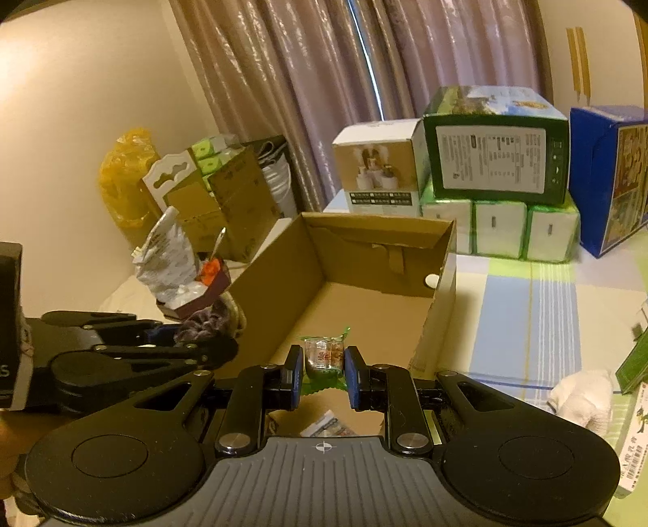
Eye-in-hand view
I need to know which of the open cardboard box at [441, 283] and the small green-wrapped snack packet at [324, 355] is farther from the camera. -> The open cardboard box.
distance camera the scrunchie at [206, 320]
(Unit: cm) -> About 22.8 cm.
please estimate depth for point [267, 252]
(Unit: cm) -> About 37.3 cm.
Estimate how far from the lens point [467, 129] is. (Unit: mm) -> About 324 mm.
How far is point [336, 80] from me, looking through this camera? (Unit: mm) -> About 1250 mm.
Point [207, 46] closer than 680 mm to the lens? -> No.
